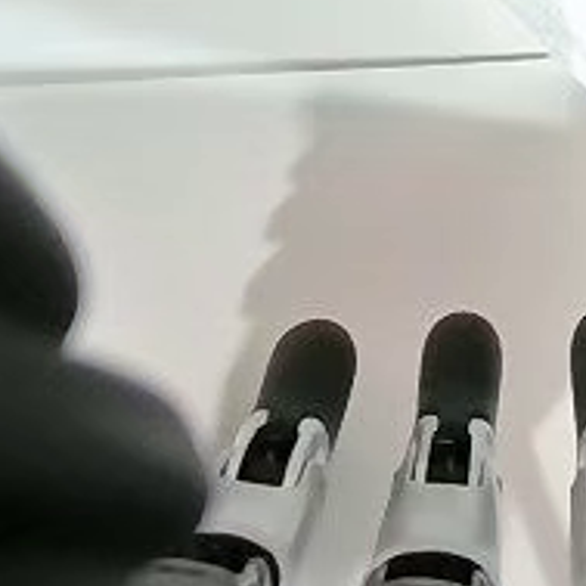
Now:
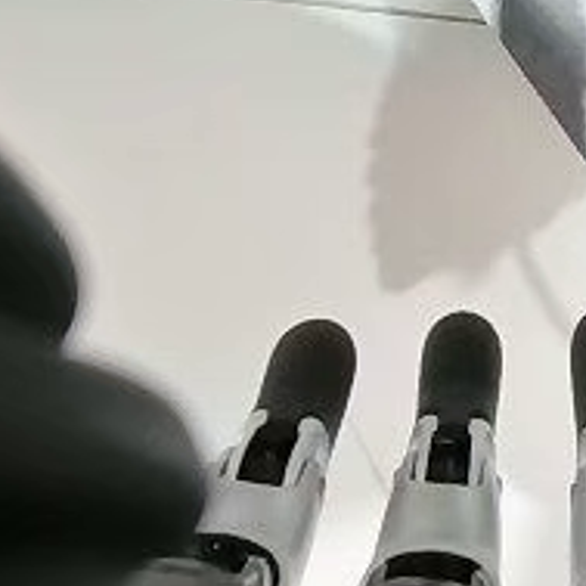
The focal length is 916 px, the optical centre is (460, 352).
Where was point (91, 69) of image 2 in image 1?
[231, 154]
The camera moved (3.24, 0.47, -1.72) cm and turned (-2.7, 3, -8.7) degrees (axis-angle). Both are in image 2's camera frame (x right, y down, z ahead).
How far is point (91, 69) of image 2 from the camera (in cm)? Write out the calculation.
Match in image 1: (231, 154)
Lens distortion: small
Without the rotation = (231, 154) rotated by (2.7, -3, 8.7) degrees = (213, 68)
Disparity in x = 213 - 91 = 122 px
Pixels from centre = 213 - 460 = -247 px
Depth = (focal length * move right - pixels from centre * move ahead) / disparity = (916 * 3.24 - (-247) * (-1.72)) / 122 = (2967.84 - 424.84) / 122 = 2543 / 122 = 20.8 cm
